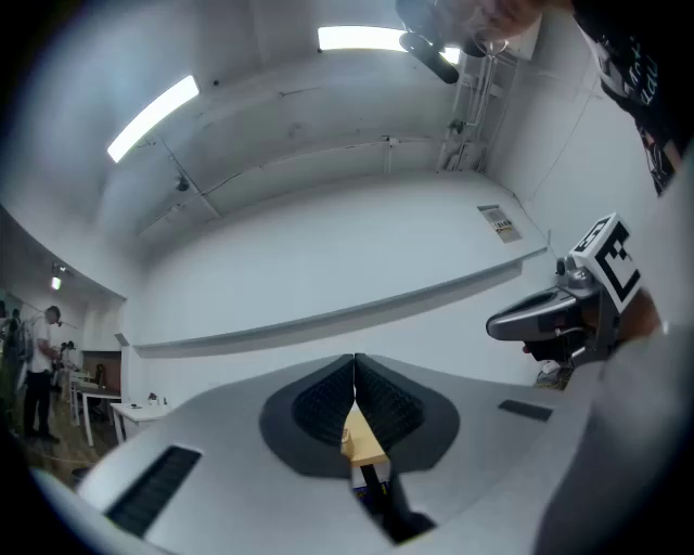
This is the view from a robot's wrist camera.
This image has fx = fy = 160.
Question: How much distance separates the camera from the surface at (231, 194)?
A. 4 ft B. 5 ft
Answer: B

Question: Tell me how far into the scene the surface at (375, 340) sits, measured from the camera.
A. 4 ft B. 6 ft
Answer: A

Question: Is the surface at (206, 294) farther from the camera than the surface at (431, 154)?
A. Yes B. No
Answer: B

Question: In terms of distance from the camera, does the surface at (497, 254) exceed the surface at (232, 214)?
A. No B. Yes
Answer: A

